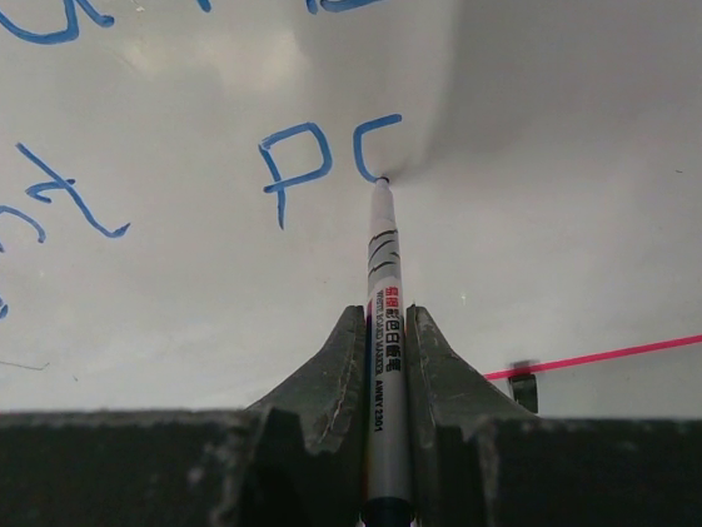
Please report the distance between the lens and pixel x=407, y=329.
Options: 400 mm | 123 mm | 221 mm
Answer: 123 mm
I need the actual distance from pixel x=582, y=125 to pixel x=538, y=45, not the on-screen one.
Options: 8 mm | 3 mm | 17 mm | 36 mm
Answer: 36 mm
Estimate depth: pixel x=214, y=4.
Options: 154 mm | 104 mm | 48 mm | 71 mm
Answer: 154 mm
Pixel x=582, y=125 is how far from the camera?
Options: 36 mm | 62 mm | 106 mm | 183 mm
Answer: 183 mm
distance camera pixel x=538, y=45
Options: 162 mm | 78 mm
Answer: 162 mm
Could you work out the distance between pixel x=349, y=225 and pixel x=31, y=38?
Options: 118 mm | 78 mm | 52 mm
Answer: 118 mm
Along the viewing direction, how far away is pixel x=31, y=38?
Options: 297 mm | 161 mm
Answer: 161 mm
